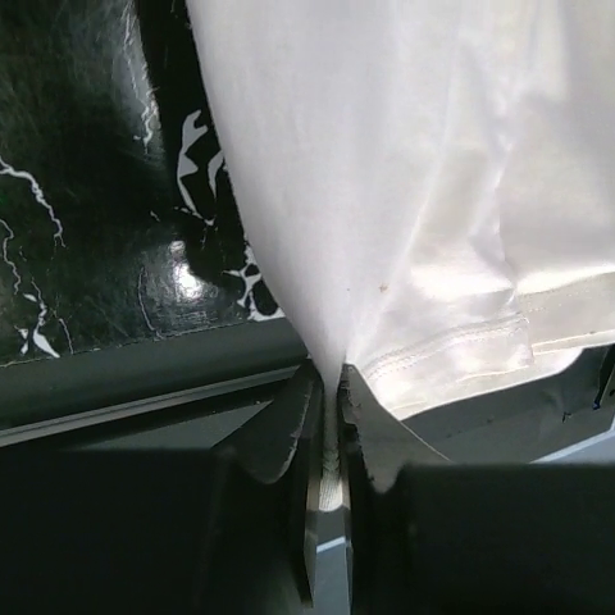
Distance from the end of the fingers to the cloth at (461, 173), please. 3.8in, roughly.
